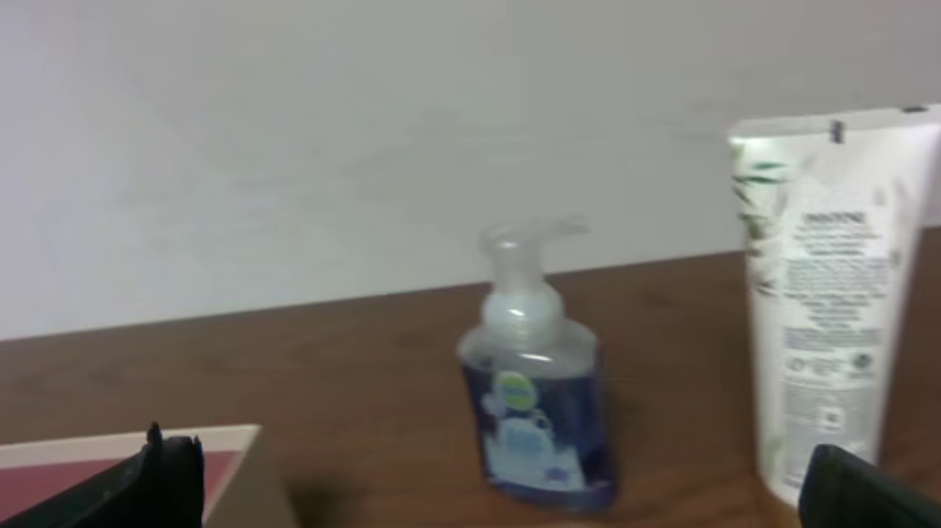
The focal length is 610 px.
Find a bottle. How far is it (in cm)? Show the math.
Pixel: (529, 353)
Edge pixels: (466, 377), (598, 361)
Span in pixels = sqrt((598 - 466)^2 + (377 - 361)^2) = 133 px
Physical span ≈ 7.3 cm
Depth = focal length * physical span / span in pixels = 610 * 7.3 / 133 = 33.5 cm
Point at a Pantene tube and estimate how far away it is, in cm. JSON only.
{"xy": [831, 170], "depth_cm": 23.4}
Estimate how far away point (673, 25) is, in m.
0.53
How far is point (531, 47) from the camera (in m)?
0.54
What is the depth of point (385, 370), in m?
0.51
